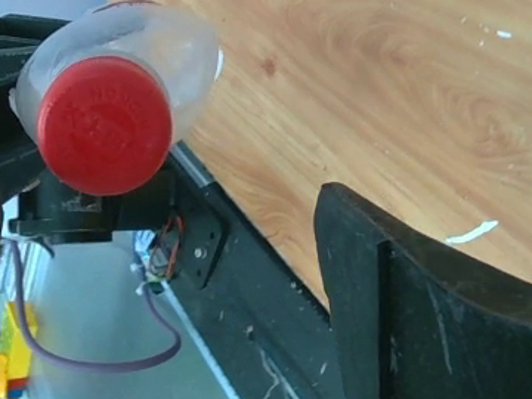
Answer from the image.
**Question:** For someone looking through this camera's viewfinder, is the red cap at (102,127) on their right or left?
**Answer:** left

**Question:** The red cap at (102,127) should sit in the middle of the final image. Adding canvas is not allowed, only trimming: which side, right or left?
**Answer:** right

